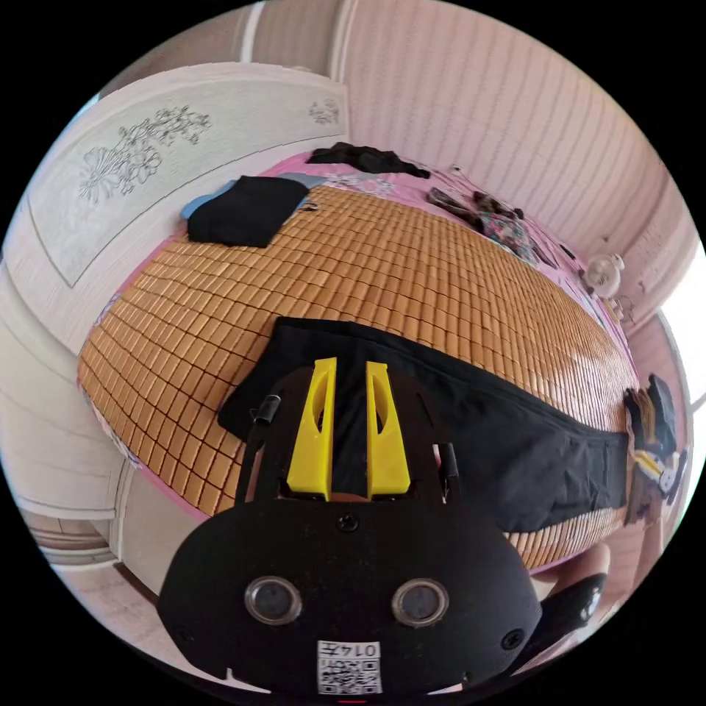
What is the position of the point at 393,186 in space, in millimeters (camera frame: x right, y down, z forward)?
(186, -866, 813)

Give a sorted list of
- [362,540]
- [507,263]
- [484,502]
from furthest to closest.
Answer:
[507,263] → [484,502] → [362,540]

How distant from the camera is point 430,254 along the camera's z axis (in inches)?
20.81

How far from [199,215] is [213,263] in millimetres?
219

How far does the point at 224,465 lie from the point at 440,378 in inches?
14.77

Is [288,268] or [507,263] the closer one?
[288,268]

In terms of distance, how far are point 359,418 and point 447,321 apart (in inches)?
11.25

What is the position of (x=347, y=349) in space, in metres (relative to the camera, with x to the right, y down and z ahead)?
(-0.015, -0.016, 0.338)

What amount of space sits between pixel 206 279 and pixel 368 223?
0.489 m

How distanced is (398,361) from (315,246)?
1.190ft

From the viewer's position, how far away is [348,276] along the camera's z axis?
43.8 cm

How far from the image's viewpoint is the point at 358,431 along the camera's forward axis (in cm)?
28.6

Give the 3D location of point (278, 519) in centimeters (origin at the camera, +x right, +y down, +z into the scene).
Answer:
(-2.2, 4.4, 4.5)

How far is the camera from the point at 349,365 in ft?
1.074

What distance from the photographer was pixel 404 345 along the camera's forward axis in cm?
35.7

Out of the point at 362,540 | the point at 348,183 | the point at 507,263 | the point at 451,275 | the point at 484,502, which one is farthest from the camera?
the point at 348,183

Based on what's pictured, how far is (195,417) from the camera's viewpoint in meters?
0.261

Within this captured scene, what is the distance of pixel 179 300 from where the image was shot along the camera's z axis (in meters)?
0.347

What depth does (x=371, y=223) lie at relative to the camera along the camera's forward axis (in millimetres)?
572

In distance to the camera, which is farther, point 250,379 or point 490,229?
point 490,229

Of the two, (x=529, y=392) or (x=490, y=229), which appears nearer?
(x=529, y=392)

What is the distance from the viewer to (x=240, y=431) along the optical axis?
0.264m

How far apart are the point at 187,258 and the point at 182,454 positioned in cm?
49.2
